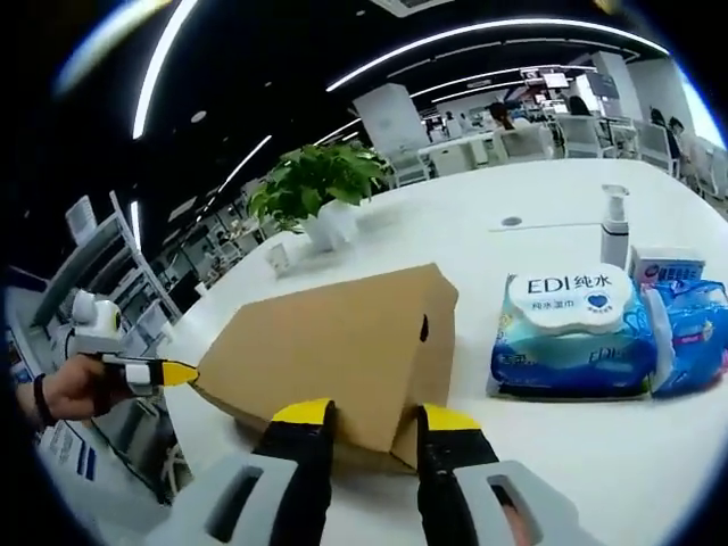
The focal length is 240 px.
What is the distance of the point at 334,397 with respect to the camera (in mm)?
123

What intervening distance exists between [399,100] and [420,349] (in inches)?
229.89

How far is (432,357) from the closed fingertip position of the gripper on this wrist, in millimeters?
32

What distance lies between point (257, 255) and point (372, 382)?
1.385 metres

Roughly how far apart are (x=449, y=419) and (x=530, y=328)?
3.69 inches

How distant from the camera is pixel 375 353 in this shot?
0.137m

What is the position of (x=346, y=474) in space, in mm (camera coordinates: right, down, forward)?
(-25, 156, 162)

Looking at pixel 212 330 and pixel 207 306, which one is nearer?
pixel 212 330

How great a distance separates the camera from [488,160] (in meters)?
3.552

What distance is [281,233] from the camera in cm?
155.3

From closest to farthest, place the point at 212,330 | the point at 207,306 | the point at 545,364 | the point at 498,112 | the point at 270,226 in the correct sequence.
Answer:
the point at 545,364 < the point at 212,330 < the point at 207,306 < the point at 498,112 < the point at 270,226

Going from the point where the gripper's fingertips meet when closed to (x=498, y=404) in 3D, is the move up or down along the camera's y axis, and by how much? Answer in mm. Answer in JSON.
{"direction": "down", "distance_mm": 35}

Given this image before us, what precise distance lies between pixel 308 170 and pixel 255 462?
594 mm

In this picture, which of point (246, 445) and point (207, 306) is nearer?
point (246, 445)

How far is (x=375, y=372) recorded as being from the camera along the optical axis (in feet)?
0.416

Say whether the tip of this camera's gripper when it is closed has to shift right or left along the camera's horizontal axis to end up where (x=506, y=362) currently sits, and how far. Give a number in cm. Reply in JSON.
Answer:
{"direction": "right", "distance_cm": 8.4}

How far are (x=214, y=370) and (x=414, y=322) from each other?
221 mm

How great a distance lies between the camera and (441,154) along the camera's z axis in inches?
100.82

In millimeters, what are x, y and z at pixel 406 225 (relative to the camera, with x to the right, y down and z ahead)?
(76, -167, 581)

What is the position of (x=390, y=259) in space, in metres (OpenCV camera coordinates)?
(0.028, -0.063, 0.458)

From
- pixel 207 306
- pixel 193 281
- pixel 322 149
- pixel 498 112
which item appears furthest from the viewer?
pixel 193 281

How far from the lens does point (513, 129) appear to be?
1.465m

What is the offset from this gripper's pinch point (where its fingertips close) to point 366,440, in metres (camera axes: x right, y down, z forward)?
(-0.016, 0.013, -0.031)

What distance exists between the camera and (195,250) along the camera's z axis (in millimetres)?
4520

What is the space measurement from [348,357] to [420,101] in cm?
668.2

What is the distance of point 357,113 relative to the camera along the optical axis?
443.0 centimetres

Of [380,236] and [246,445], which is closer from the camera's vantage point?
[246,445]
